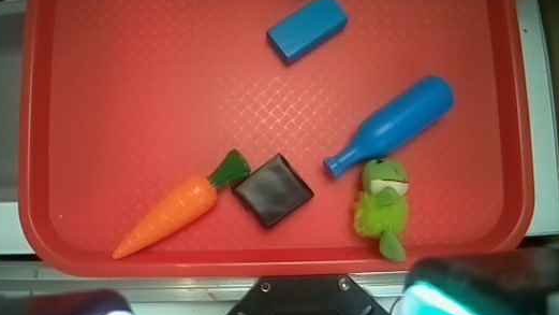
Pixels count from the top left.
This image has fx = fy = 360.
Would the green plush toy appear on the left or right if this photo were shown unmirrored? -> right
In a Ken Burns effect going from the blue bottle at (x=391, y=126) to the blue block at (x=307, y=27), does the view drift right or left? -> left
Someone named the side of the blue block at (x=307, y=27) that the blue bottle at (x=391, y=126) is on and got it wrong. Which side did they name, right or left? -> left
Hit the green plush toy sideways toward the farthest side edge of the frame. Which way is that, left or right? -> left
